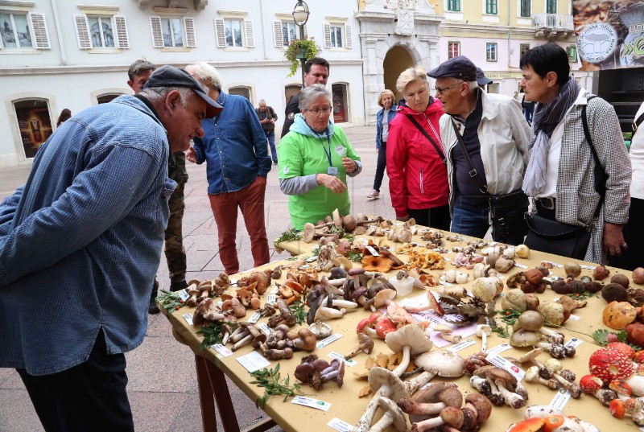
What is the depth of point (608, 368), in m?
1.273
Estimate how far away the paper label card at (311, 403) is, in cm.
133.3
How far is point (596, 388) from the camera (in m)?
1.260
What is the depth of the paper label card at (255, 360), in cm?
159.2
